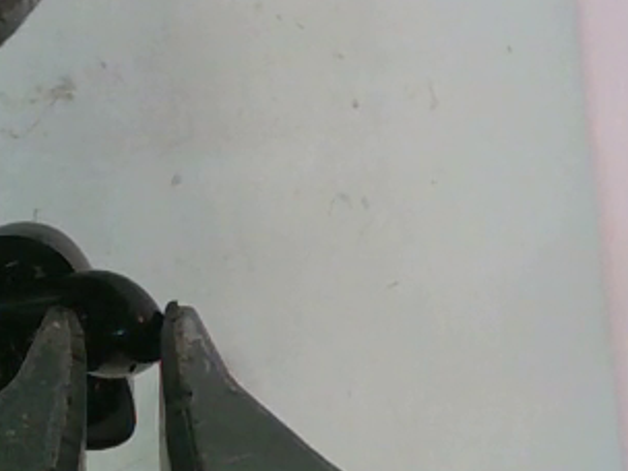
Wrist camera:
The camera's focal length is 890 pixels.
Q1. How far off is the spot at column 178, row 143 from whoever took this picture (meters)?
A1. 0.415 meters

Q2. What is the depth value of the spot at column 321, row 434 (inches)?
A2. 19.1 inches

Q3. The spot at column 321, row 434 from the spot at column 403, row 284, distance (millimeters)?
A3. 105 millimeters

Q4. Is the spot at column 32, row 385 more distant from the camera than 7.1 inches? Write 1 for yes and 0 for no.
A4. 0

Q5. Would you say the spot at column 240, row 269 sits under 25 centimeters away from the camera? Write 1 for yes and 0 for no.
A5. 0

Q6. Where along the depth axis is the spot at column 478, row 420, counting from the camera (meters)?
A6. 0.589 meters

